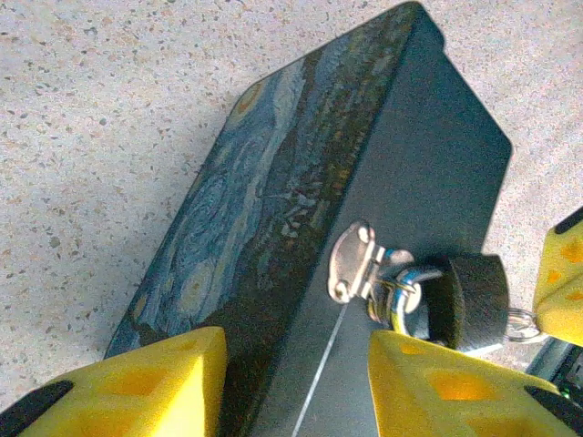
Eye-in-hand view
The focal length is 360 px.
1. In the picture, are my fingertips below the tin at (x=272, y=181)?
yes
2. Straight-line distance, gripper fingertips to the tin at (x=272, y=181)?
57 mm
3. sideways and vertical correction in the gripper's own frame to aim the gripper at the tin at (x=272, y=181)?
9 mm left, 27 mm up
